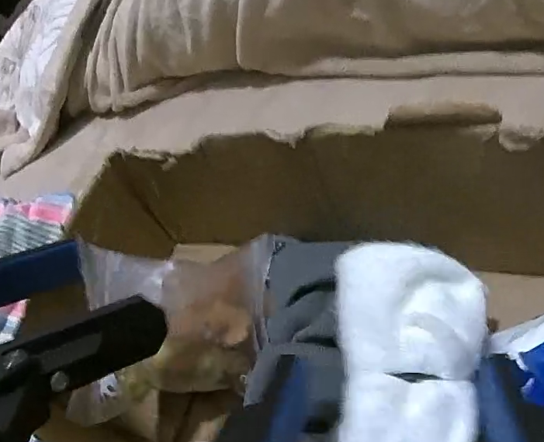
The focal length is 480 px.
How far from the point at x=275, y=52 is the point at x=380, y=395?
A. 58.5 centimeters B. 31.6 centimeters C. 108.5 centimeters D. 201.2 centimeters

B

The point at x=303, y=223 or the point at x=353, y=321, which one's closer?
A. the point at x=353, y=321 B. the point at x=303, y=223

A

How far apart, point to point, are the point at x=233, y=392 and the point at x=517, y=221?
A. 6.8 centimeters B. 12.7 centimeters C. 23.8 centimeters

B

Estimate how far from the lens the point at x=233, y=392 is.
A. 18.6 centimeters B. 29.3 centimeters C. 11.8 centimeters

A

